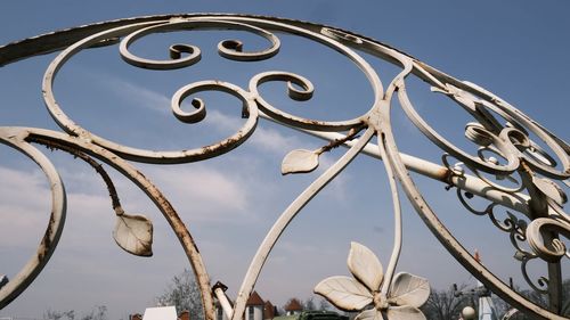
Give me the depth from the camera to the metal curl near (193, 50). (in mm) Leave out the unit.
1374
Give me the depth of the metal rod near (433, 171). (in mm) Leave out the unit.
1775
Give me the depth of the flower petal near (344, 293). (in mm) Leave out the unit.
1109
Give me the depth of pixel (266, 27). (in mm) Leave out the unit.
1461
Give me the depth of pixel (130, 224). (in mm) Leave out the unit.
1115
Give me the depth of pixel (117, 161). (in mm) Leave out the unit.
1122
